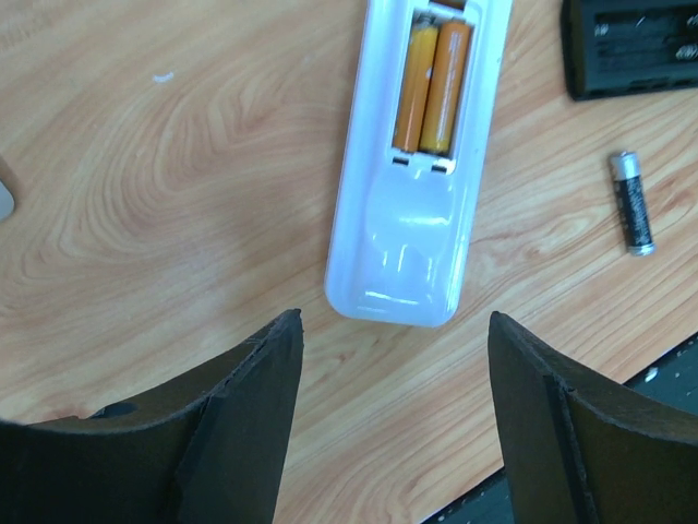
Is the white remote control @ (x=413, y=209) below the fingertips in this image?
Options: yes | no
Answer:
no
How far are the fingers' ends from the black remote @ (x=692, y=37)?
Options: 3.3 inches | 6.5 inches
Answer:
6.5 inches
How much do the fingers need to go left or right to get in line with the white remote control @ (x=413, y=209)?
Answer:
0.3 inches right
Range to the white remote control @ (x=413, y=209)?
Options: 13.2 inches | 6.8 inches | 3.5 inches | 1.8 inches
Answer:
6.8 inches
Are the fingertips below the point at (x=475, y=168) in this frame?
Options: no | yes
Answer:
yes
